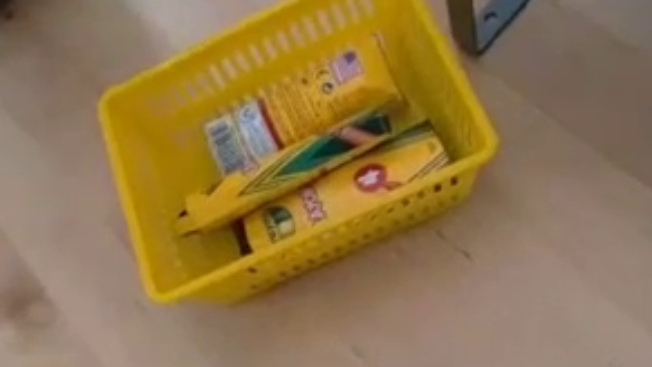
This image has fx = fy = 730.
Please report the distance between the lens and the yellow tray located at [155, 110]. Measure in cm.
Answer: 35.1cm.
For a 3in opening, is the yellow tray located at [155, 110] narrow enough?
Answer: Nope.
